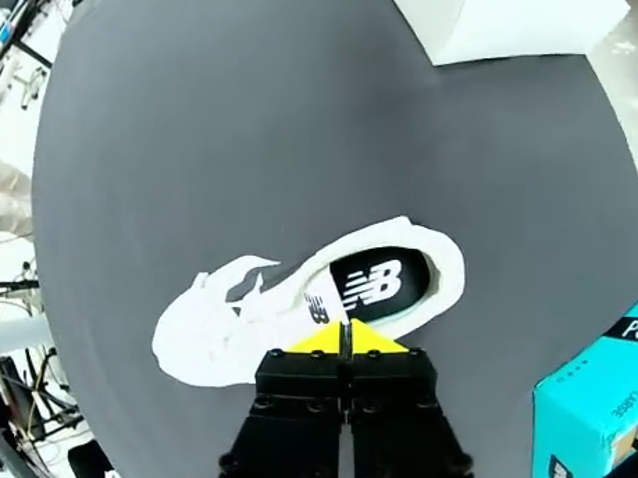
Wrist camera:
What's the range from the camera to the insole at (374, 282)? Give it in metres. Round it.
0.23 meters
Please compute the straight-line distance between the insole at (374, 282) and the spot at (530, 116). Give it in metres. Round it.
0.27 meters
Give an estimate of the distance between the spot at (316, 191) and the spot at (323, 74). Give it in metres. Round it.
0.13 meters
